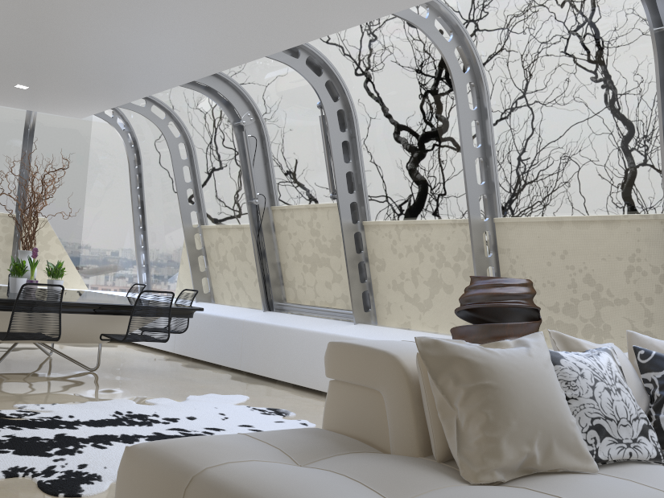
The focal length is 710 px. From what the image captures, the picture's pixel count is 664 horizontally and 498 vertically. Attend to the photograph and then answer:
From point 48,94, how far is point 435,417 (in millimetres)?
6546

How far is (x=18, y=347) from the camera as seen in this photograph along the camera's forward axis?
875cm

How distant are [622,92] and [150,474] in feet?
13.4

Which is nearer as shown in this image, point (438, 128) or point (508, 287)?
point (508, 287)

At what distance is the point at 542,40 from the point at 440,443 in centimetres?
360

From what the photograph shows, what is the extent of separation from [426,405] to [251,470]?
2.51ft

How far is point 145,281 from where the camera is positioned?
1091 cm

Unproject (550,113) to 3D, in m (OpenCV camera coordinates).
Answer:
(1.62, -1.00, 5.35)

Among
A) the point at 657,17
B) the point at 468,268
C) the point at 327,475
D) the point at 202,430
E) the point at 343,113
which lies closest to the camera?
the point at 327,475

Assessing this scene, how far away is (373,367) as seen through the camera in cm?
286

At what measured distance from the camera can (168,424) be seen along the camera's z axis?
4.99 metres

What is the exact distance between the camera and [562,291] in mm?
5487

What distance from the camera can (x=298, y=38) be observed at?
5355mm

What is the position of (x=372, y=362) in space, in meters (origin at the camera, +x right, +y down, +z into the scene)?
(0.16, 0.46, 2.87)

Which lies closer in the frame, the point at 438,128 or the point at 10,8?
the point at 10,8

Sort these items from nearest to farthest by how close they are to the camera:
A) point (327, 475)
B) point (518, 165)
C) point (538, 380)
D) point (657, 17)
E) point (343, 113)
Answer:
point (327, 475) → point (538, 380) → point (657, 17) → point (518, 165) → point (343, 113)

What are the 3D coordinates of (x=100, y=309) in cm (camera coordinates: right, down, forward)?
(-209, 54, 638)

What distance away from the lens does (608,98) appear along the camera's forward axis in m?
5.00

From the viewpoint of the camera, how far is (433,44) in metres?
5.81

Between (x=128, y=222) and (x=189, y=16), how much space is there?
6.04 m

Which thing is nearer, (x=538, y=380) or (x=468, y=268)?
(x=538, y=380)

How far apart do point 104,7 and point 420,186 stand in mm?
3006

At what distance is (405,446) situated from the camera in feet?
8.85
